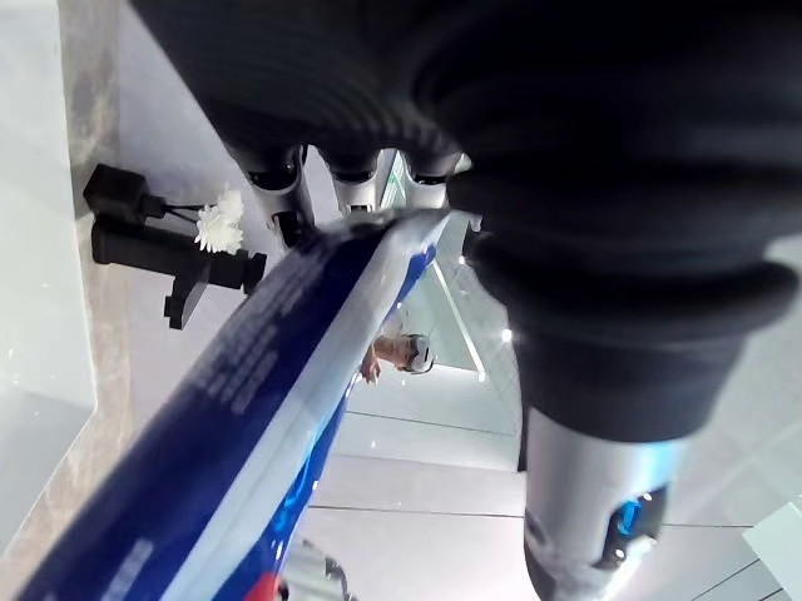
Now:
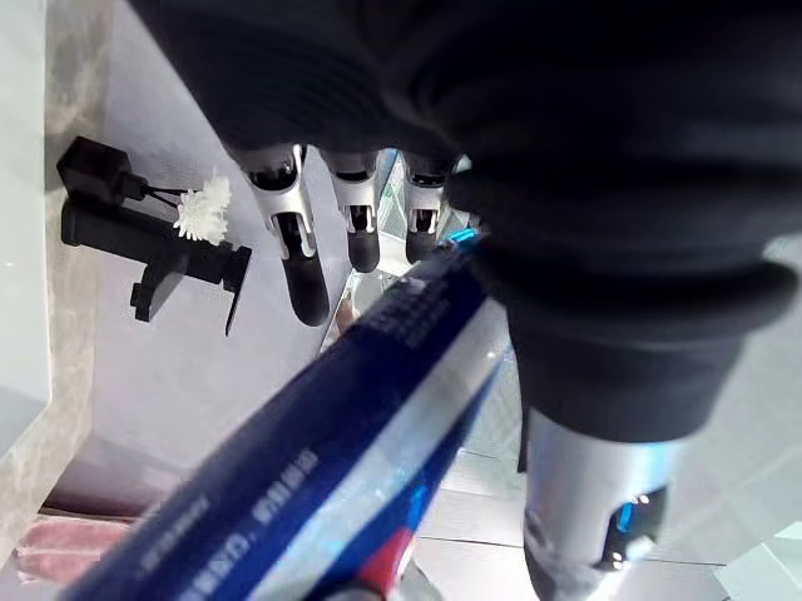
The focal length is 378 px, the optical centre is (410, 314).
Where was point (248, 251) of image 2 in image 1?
[263, 256]
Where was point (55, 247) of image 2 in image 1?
[89, 267]
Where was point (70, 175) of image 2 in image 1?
[96, 201]
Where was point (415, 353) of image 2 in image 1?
moved
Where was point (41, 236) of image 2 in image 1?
[76, 258]
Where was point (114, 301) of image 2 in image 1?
[146, 312]
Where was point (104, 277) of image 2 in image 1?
[134, 291]
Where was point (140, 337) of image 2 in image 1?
[172, 343]
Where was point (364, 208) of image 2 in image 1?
on the gripper
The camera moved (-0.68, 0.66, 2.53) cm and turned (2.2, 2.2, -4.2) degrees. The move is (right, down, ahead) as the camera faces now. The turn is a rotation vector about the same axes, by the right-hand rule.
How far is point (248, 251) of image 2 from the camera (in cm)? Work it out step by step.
In image 1: (263, 256)
Lens distortion: small
With the camera's turn undone = (263, 256) rotated by (-2.2, -2.2, 4.2) degrees = (251, 259)
Shift in y = 259 - 251 = 8 px, too small to triangulate
Depth ≈ 47.9 cm
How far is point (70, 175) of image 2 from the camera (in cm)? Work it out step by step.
In image 1: (96, 201)
Lens distortion: small
With the camera's turn undone = (96, 201) rotated by (-2.2, -2.2, 4.2) degrees = (84, 190)
Shift in y = 190 - 175 = 15 px
Pixels from centre = 190 - 314 = -124 px
Depth = (focal length × move down - pixels from centre × move ahead) / shift = (378 × 0.66 - (-124) × 2.53) / 15 = (249.48 - (-313.72)) / 15 = 563.2 / 15 = 37.5 cm
